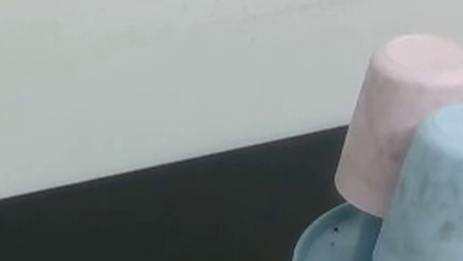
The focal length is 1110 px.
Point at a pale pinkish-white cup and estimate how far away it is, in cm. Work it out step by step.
Position in the image: (421, 72)
Edge pixels: (337, 185), (455, 42)
Apparent span = sqrt((455 - 337)**2 + (185 - 42)**2) = 185 px
True span ~ 9.9 cm
Distance = focal length * true span / apparent span = 1110 * 9.9 / 185 = 59.4 cm
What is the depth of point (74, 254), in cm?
67.6
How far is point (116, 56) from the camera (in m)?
0.723
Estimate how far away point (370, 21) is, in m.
0.800
